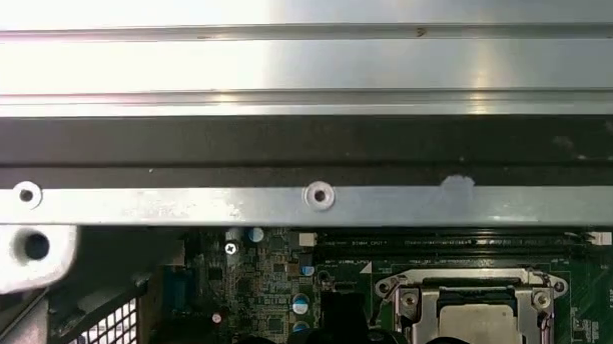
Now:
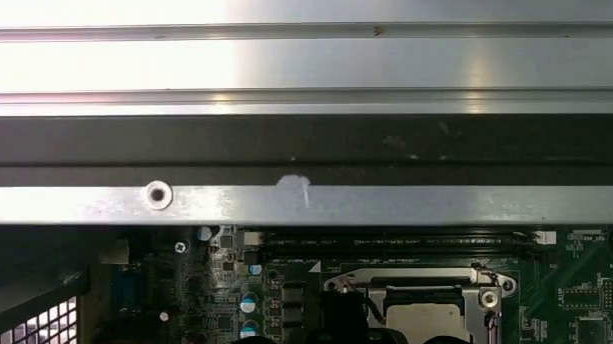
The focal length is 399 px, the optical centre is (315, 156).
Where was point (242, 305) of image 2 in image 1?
[295, 306]
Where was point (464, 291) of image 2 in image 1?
[517, 292]
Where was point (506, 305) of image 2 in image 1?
[558, 306]
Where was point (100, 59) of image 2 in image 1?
[144, 59]
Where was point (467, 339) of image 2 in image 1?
[520, 340]
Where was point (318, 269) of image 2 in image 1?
[368, 270]
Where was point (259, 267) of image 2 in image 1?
[312, 268]
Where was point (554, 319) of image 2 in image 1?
[605, 320]
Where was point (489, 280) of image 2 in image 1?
[541, 281]
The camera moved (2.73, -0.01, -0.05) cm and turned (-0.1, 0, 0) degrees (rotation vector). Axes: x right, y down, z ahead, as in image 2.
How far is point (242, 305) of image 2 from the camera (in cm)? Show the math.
Same point in image 1: (295, 306)
Lens distortion: small
Without the rotation = (295, 306) rotated by (0.1, 0, 0) degrees = (295, 305)
Disparity in x = 295 - 242 = 53 px
Pixels from centre = 295 - 315 = -20 px
Depth = (focal length · move right - pixels from centre · move ahead) / disparity = (399 · 2.73 - (-20) · (-0.05)) / 53 = (1089.27 - 1) / 53 = 1088.27 / 53 = 20.5 cm
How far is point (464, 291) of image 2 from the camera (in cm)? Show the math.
Same point in image 1: (517, 292)
Lens distortion: small
Without the rotation = (517, 292) rotated by (0.1, 0, 0) degrees = (517, 291)
Disparity in x = 517 - 464 = 53 px
Pixels from centre = 517 - 315 = 202 px
Depth = (focal length · move right - pixels from centre · move ahead) / disparity = (399 · 2.73 - 202 · (-0.05)) / 53 = (1089.27 - (-10.1)) / 53 = 1099.37 / 53 = 20.7 cm
